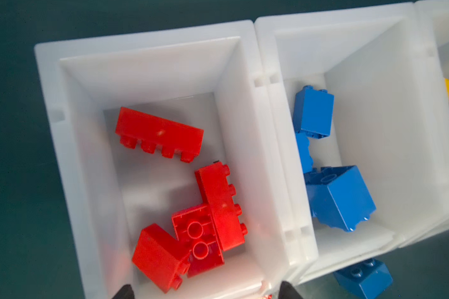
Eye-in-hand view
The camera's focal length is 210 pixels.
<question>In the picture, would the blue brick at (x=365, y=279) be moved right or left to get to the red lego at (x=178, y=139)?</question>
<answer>Left.</answer>
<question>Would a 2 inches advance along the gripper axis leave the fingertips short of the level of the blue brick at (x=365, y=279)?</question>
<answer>Yep.</answer>
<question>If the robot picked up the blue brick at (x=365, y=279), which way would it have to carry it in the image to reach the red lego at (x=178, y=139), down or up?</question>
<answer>Up.</answer>
